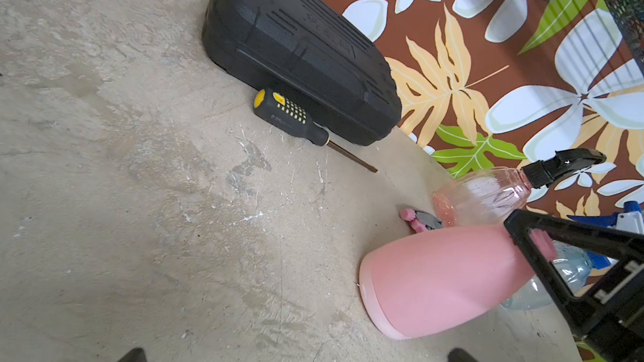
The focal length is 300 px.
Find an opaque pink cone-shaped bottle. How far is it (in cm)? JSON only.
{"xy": [437, 277], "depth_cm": 23.7}
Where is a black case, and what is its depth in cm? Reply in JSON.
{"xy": [277, 38], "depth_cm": 27.6}
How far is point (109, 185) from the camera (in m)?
0.192
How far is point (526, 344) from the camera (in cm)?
46.5
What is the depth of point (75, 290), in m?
0.159
